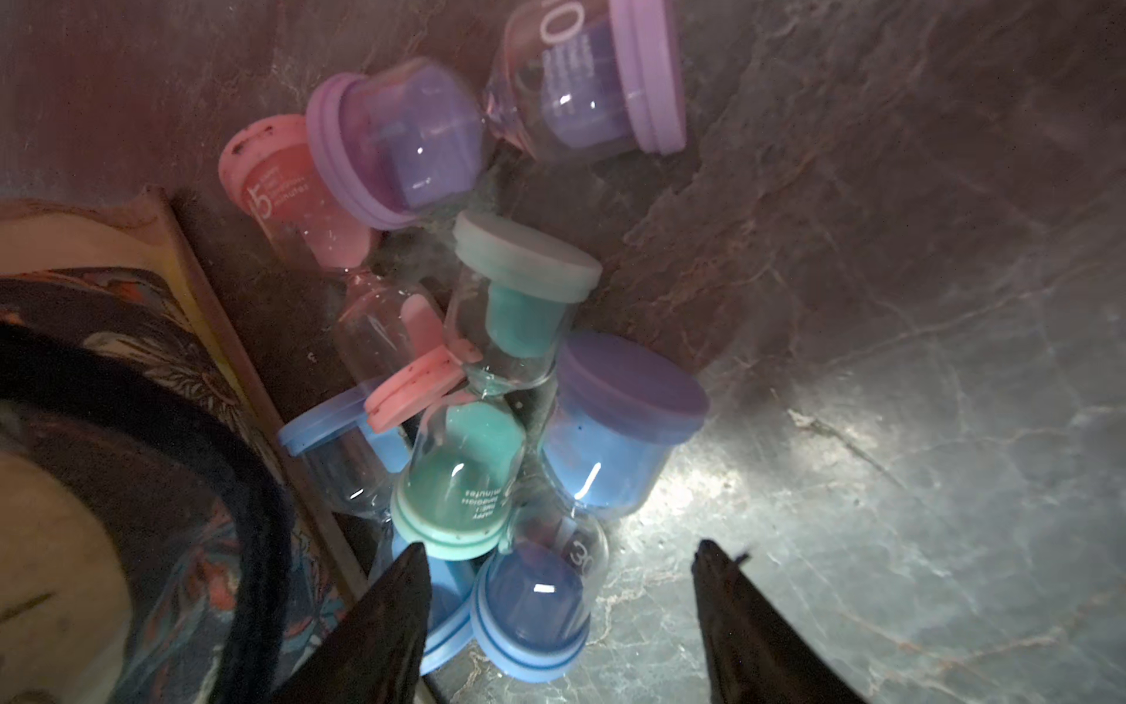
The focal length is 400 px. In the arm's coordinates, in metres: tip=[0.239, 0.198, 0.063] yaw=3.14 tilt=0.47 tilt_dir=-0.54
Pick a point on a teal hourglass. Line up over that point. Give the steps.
Teal hourglass: pixel (464, 487)
Where the gripper would land: (588, 517)
Error right in the picture: about -0.044 m
Error up in the picture: about -0.002 m
Picture right, in the arm's axes = (cos(yaw), sin(yaw)) = (cos(3.14), sin(3.14)) = (-1.000, 0.002)
Picture up, in the arm's axes = (-sin(yaw), cos(yaw)) = (-0.002, -1.000)
Move = error right * picture right + error up * picture up = -0.044 * (-1.000, 0.002) + (-0.002) * (-0.002, -1.000) = (0.044, 0.002) m
New position = tip + move = (0.239, 0.198) + (0.044, 0.002) = (0.283, 0.200) m
Length of the move = sqrt(0.044^2 + 0.002^2) = 0.044 m
Already lined up (within 0.02 m)? 0.044 >= 0.02, so no
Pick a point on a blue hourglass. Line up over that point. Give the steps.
Blue hourglass: pixel (535, 603)
Where the gripper would land: (588, 517)
Error right in the picture: about -0.018 m
Error up in the picture: about -0.035 m
Picture right, in the arm's axes = (cos(yaw), sin(yaw)) = (cos(3.14), sin(3.14)) = (-1.000, 0.002)
Picture up, in the arm's axes = (-sin(yaw), cos(yaw)) = (-0.002, -1.000)
Move = error right * picture right + error up * picture up = -0.018 * (-1.000, 0.002) + (-0.035) * (-0.002, -1.000) = (0.018, 0.035) m
New position = tip + move = (0.239, 0.198) + (0.018, 0.035) = (0.257, 0.233) m
Length of the move = sqrt(0.018^2 + 0.035^2) = 0.039 m
Already lined up (within 0.02 m)? 0.039 >= 0.02, so no
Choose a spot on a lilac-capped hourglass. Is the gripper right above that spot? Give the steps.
Lilac-capped hourglass: pixel (614, 439)
Where the gripper would land: (588, 517)
Error right in the picture: about 0.008 m
Error up in the picture: about 0.027 m
Picture right, in the arm's axes = (cos(yaw), sin(yaw)) = (cos(3.14), sin(3.14)) = (-1.000, 0.002)
Picture up, in the arm's axes = (-sin(yaw), cos(yaw)) = (-0.002, -1.000)
Move = error right * picture right + error up * picture up = 0.008 * (-1.000, 0.002) + 0.027 * (-0.002, -1.000) = (-0.008, -0.027) m
New position = tip + move = (0.239, 0.198) + (-0.008, -0.027) = (0.231, 0.171) m
Length of the move = sqrt((-0.008)^2 + (-0.027)^2) = 0.028 m
Lined up (within 0.02 m)? 0.028 >= 0.02, so no
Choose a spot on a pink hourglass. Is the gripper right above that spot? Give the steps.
Pink hourglass: pixel (286, 195)
Where the gripper would land: (588, 517)
Error right in the picture: about -0.105 m
Error up in the picture: about 0.086 m
Picture right, in the arm's axes = (cos(yaw), sin(yaw)) = (cos(3.14), sin(3.14)) = (-1.000, 0.002)
Picture up, in the arm's axes = (-sin(yaw), cos(yaw)) = (-0.002, -1.000)
Move = error right * picture right + error up * picture up = -0.105 * (-1.000, 0.002) + 0.086 * (-0.002, -1.000) = (0.105, -0.086) m
New position = tip + move = (0.239, 0.198) + (0.105, -0.086) = (0.344, 0.112) m
Length of the move = sqrt(0.105^2 + (-0.086)^2) = 0.136 m
Lined up (within 0.02 m)? 0.136 >= 0.02, so no
